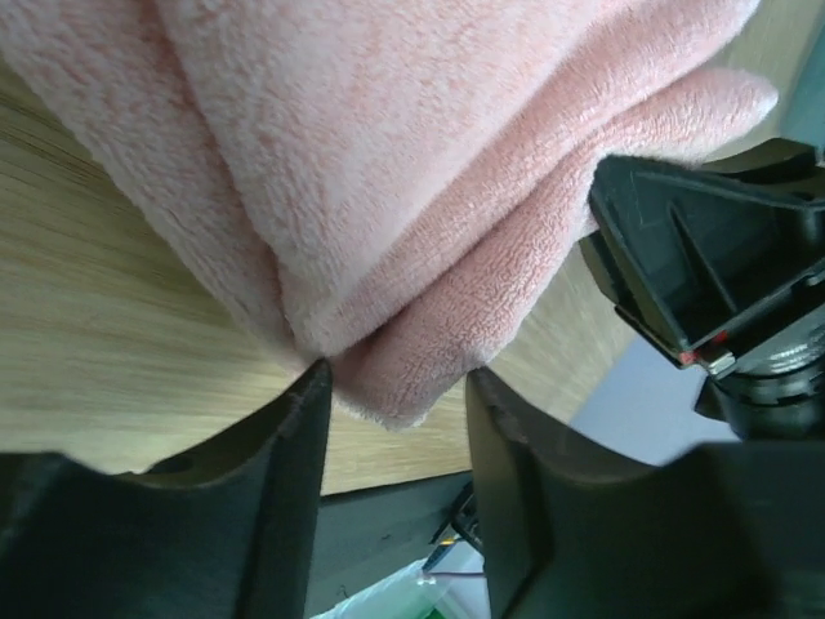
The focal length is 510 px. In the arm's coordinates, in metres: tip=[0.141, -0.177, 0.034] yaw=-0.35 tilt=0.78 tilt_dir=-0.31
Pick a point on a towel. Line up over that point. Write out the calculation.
Towel: pixel (365, 170)
Going straight down, the gripper lands at: (402, 374)
Error right in the image ≈ 0.000 m
Error up in the image ≈ 0.064 m
Image right, in the arm's axes = (cos(yaw), sin(yaw)) = (cos(-0.35), sin(-0.35)) = (0.939, -0.343)
Image up, in the arm's axes = (-sin(yaw), cos(yaw)) = (0.343, 0.939)
Move = error right × image right + error up × image up = 0.000 × (0.939, -0.343) + 0.064 × (0.343, 0.939) = (0.022, 0.060) m
Target = tip + move = (0.141, -0.177) + (0.022, 0.060) = (0.163, -0.117) m
Length of the move = √(0.022² + 0.060²) = 0.064 m
Lined up before moving (within 0.02 m)? 0.064 ≥ 0.02, so no
